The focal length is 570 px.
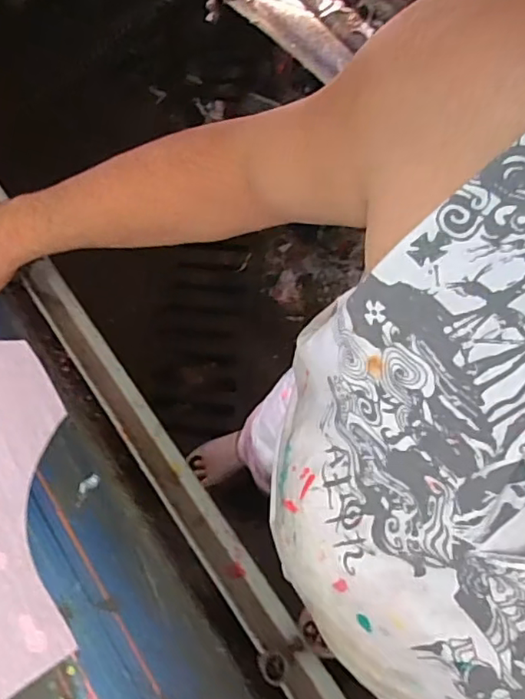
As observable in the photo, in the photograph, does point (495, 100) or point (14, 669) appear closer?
point (495, 100)

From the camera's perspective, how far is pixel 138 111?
1.93 metres

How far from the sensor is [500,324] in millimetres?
256

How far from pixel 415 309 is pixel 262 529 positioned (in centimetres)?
116.5

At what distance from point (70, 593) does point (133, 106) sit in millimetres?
1794

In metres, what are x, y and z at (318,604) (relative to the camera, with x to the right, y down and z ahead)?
(0.040, 0.194, 0.467)

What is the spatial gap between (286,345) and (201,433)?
0.32 meters

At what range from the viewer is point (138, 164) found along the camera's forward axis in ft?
1.53

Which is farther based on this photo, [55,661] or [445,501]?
[55,661]

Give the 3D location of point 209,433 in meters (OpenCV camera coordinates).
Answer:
(-0.142, 0.211, 1.486)

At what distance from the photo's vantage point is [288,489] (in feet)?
1.55

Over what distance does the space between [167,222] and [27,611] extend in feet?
1.20

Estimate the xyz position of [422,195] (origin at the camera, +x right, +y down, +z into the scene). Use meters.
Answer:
(0.074, -0.073, 0.272)

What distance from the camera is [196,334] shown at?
162.0cm

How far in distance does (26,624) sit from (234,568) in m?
0.19

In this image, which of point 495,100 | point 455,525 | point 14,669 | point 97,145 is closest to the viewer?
point 495,100

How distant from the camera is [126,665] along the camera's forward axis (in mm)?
500

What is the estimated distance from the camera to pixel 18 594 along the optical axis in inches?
20.12

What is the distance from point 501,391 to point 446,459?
5.3 cm

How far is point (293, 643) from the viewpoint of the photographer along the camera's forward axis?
0.51 metres

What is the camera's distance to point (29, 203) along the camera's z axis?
18.69 inches

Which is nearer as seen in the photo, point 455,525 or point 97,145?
point 455,525

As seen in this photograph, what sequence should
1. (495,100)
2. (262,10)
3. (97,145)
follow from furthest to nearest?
(97,145)
(262,10)
(495,100)
